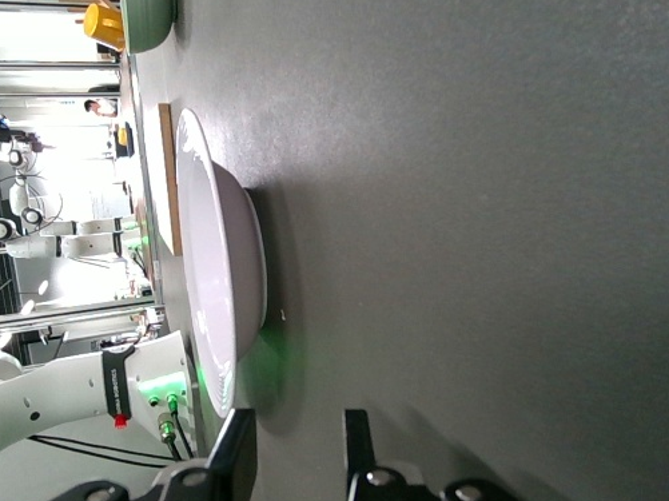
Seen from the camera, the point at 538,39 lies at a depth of 10.8 centimeters.
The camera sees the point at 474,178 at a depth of 13.2 centimeters.
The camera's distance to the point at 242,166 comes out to 36.5 centimeters.
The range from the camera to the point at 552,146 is 10.8 centimeters.
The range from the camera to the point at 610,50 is 9.4 centimeters.
